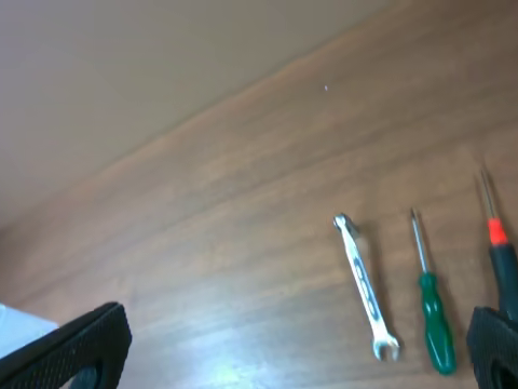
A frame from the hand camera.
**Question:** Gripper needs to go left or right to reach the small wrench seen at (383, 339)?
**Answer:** Right

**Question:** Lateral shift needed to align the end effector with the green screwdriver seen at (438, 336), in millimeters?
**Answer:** Right: 100 mm

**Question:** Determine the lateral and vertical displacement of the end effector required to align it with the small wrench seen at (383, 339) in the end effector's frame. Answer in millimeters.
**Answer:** Right: 67 mm and down: 148 mm

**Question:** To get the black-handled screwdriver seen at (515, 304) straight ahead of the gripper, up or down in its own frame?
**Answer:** Down

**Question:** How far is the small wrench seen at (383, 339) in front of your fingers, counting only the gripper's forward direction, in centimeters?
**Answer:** Approximately 13.1 cm

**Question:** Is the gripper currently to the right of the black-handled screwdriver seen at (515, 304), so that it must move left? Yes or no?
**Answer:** No

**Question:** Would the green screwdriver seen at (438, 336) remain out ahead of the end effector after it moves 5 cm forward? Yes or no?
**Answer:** Yes

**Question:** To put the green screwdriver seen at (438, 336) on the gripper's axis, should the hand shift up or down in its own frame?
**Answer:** Down

